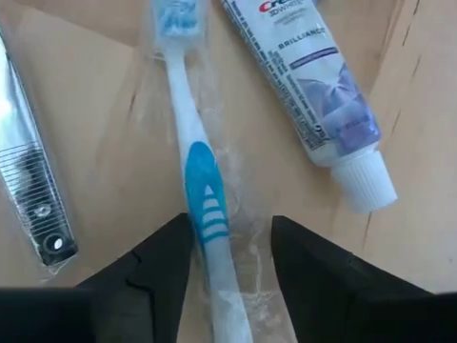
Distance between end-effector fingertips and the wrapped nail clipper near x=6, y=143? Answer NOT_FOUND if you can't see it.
3.0 inches
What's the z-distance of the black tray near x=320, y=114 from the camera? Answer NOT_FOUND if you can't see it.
NOT_FOUND
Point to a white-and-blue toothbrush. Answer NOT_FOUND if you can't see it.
x=198, y=181
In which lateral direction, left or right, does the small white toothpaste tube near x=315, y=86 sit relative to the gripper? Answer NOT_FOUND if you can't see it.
right
